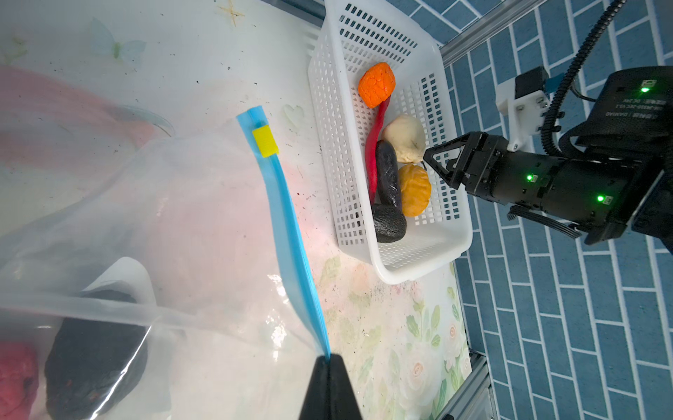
the surface at (211, 189) range from camera (meters) = 0.265
the surface at (146, 54) depth estimate (meters) = 0.242
the surface at (401, 52) depth from viewpoint (meters) = 0.391
depth reading for the surface at (352, 291) (meters) = 0.373
the surface at (345, 19) observed depth (meters) = 0.310
